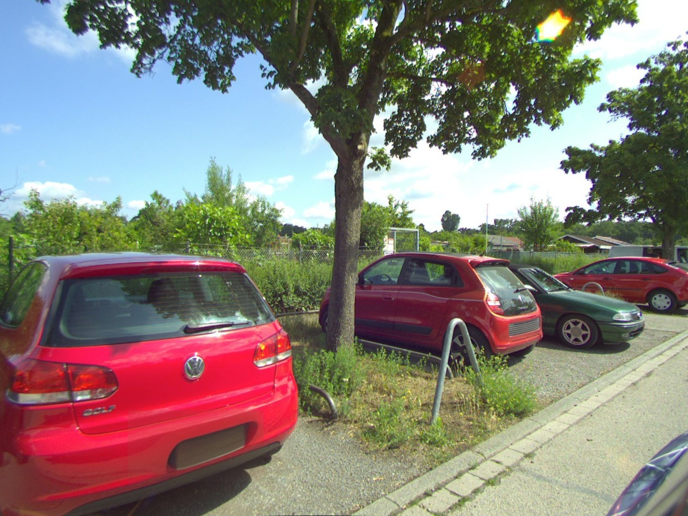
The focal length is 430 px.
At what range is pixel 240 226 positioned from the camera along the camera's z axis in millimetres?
15802

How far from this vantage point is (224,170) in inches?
1254

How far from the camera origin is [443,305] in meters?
5.93

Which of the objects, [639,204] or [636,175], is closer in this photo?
[636,175]

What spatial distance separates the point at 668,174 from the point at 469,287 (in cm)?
1366

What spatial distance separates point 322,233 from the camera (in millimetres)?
13323

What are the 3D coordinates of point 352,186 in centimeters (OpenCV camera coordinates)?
(10, -81, 503)

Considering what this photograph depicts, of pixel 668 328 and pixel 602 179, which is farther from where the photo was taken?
pixel 602 179

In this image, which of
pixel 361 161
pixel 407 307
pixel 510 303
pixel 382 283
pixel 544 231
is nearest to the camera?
pixel 361 161

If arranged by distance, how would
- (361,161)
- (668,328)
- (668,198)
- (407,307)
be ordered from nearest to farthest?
(361,161) < (407,307) < (668,328) < (668,198)

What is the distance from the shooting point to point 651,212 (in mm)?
17464

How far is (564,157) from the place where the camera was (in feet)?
59.1

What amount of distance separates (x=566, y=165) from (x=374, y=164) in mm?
16680

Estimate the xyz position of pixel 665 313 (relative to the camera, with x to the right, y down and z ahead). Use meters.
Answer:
(8.40, 1.39, 11.76)

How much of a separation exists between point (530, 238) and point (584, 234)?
33.2 feet

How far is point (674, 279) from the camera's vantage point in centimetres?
1233

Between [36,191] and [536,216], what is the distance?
29416 millimetres

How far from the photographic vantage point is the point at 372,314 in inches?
269

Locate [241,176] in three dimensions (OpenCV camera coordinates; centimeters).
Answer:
(-769, -588, 3133)

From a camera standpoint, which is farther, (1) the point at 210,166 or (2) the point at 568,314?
(1) the point at 210,166

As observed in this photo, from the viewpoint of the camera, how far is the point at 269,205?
1707cm

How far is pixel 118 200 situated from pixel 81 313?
11979 millimetres

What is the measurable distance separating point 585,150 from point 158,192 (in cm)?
1823
